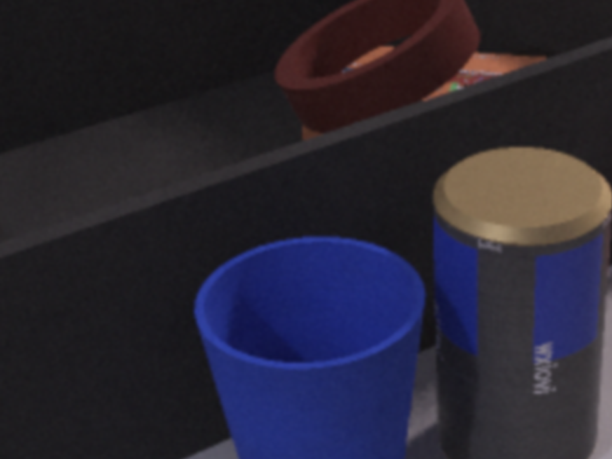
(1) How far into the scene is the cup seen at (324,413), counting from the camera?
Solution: about 459 millimeters
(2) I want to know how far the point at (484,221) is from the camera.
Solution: about 470 millimeters
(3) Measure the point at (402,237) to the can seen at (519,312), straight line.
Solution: about 102 millimeters
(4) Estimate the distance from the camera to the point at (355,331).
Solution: about 523 millimeters
